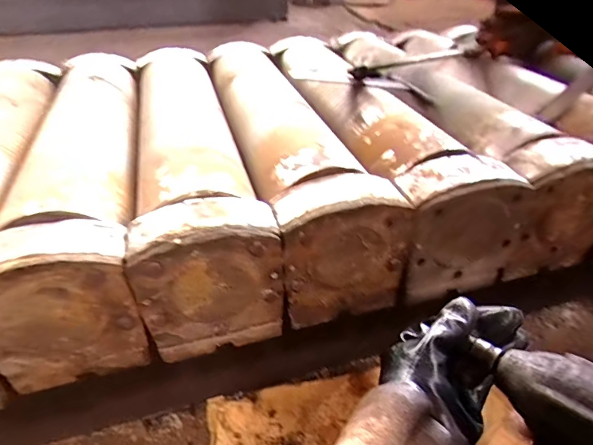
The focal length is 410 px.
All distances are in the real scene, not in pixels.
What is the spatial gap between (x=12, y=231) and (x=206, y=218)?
0.646 ft

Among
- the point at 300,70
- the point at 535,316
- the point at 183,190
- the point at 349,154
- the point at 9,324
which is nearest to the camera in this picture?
the point at 9,324

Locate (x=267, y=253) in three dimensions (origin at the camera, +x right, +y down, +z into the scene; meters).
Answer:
(-0.032, 0.034, 0.449)

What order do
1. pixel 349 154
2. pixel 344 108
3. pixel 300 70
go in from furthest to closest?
pixel 300 70 > pixel 344 108 > pixel 349 154

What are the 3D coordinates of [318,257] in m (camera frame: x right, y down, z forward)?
(0.026, 0.041, 0.480)

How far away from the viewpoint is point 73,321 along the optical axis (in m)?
0.42

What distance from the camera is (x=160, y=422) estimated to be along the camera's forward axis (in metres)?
0.86

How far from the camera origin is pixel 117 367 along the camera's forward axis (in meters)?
0.49

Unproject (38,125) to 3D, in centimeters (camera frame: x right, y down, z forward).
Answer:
(-42.3, -16.0, 67.8)

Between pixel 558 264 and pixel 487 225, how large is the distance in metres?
0.22

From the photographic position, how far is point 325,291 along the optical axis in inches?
20.47

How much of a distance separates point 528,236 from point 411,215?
0.24 metres

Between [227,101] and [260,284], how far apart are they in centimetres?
47.3

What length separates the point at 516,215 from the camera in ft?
1.81

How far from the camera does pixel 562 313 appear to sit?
127.4cm

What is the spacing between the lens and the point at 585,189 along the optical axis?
60.6 centimetres

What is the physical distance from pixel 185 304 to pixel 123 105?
0.51m

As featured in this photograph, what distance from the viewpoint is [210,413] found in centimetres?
82.7

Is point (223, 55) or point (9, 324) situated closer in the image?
point (9, 324)

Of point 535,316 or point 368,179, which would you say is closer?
point 368,179

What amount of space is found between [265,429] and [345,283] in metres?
0.49

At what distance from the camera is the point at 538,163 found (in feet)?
1.92
